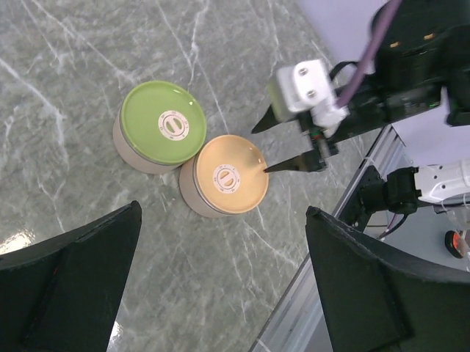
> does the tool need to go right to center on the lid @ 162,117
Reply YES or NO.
NO
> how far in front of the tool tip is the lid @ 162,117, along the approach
22.2 cm
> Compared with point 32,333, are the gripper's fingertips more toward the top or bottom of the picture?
top
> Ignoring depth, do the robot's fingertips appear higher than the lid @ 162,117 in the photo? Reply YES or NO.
NO
